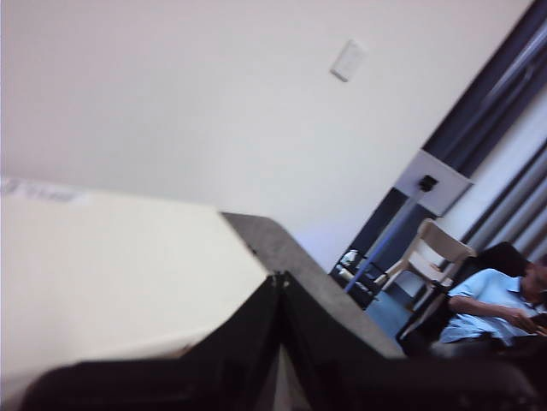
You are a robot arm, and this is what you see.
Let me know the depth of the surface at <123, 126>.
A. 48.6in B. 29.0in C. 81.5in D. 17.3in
B.
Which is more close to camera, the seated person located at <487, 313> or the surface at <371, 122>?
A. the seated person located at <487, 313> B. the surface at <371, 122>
B.
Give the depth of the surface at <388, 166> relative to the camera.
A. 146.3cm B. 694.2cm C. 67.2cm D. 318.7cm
A.
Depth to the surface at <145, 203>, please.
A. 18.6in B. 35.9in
A.
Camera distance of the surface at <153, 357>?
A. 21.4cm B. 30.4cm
B.
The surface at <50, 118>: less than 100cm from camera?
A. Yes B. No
A.
